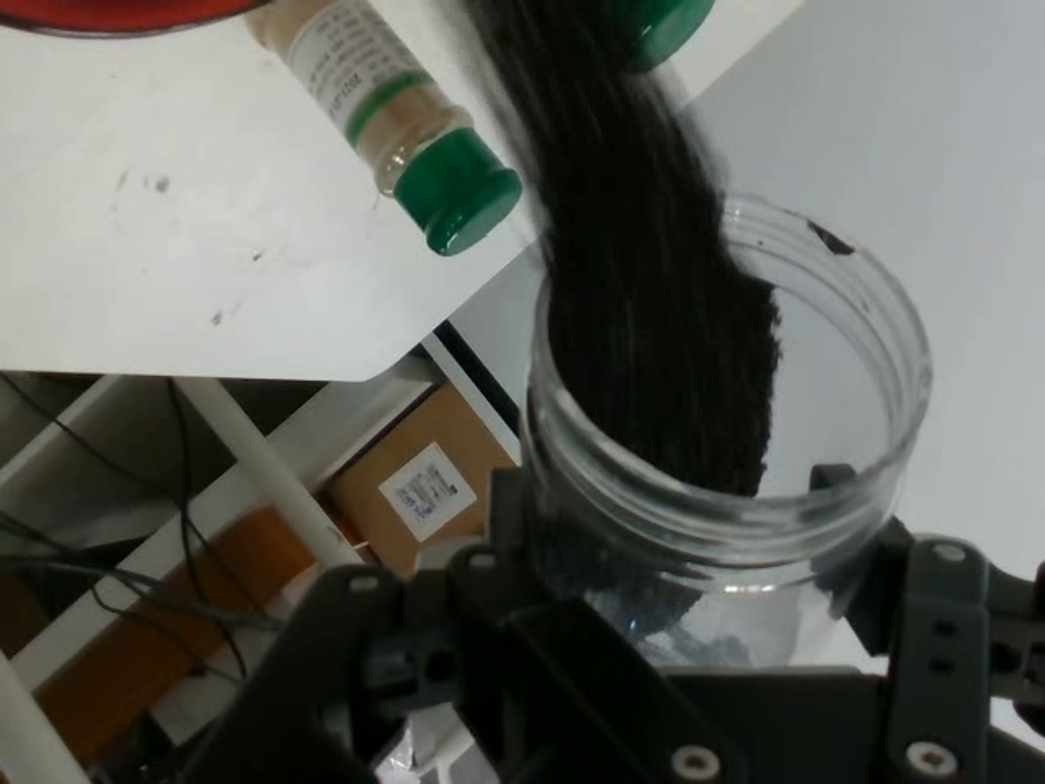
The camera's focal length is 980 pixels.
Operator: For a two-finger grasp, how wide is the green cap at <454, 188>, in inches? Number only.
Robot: 1.2
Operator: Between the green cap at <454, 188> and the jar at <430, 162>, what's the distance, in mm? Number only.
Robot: 11
